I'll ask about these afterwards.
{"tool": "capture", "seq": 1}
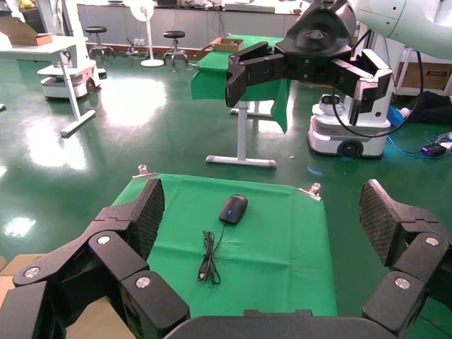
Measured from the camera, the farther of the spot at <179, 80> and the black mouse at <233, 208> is the spot at <179, 80>.
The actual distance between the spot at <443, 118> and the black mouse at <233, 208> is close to 2.9m.
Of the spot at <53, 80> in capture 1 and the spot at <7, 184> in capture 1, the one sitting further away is the spot at <53, 80> in capture 1.
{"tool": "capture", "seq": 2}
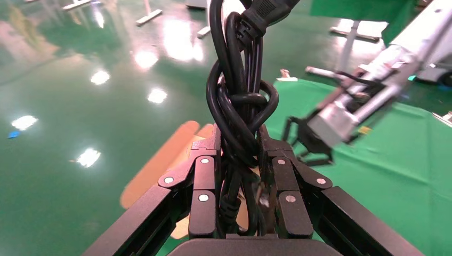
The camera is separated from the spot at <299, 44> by 2.4m.
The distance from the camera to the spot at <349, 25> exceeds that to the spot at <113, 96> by 1.9m.
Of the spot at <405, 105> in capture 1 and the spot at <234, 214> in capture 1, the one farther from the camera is the spot at <405, 105> in capture 1.
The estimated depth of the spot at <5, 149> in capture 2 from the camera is 0.7m.
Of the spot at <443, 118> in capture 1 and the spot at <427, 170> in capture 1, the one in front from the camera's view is the spot at <427, 170> in capture 1.
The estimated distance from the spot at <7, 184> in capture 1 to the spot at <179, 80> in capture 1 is 2.4m.
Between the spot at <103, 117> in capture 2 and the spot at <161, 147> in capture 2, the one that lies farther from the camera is the spot at <103, 117> in capture 2.
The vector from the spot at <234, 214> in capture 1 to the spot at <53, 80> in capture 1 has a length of 3.3m.
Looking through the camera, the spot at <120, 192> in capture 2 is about 0.6m away.
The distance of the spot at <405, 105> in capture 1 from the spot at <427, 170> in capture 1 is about 1.3m.
